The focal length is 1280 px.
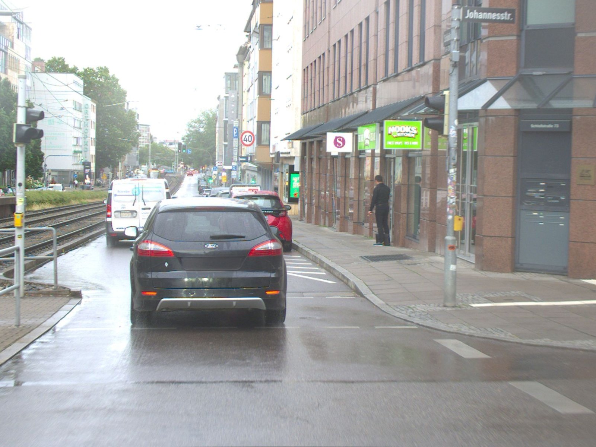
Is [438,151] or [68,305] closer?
[68,305]

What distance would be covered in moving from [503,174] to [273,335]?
8506 millimetres

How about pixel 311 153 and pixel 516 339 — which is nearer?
pixel 516 339

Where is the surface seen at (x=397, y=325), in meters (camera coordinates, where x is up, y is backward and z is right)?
(-1.18, -14.96, 1.16)

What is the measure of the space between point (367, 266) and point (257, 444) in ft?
48.9

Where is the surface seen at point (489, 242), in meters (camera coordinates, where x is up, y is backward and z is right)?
(-0.32, -21.76, 3.25)

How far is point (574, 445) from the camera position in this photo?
26.0ft

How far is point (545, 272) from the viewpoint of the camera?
67.8 feet

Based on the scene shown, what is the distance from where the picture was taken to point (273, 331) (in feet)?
45.4

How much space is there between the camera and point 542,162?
2082 cm

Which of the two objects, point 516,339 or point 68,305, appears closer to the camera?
point 516,339

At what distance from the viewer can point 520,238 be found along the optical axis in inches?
827

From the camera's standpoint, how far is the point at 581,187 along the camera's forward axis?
2032 centimetres

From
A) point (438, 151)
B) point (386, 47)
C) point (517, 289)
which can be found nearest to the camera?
point (517, 289)

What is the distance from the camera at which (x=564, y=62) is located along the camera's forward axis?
2051cm

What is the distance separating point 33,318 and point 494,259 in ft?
29.8

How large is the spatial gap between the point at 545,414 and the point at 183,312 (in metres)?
5.74

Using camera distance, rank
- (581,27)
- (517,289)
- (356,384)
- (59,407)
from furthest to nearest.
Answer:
(581,27), (517,289), (356,384), (59,407)

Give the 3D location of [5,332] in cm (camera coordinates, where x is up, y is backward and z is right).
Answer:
(-116, -1372, -315)

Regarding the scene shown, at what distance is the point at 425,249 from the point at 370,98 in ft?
38.0

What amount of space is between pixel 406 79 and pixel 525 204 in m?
10.7

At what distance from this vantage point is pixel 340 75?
47443 millimetres

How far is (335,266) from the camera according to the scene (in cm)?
2470
